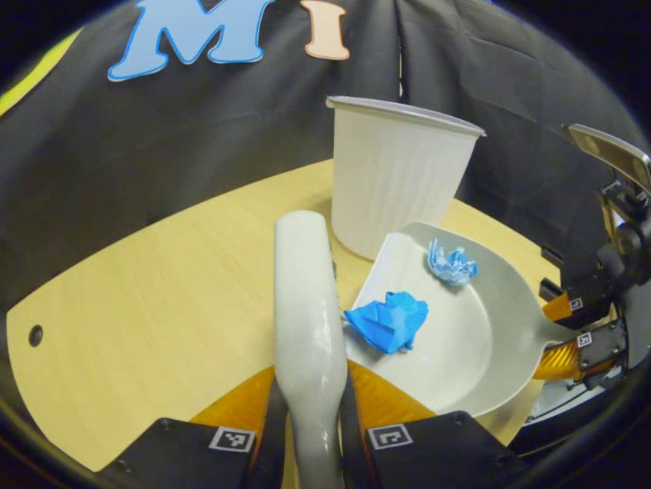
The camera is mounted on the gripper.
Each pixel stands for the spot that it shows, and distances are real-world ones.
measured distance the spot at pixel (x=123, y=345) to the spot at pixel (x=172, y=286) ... 131 millimeters
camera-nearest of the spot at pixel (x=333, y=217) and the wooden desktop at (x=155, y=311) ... the wooden desktop at (x=155, y=311)
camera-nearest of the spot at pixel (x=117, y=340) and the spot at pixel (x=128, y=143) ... the spot at pixel (x=117, y=340)
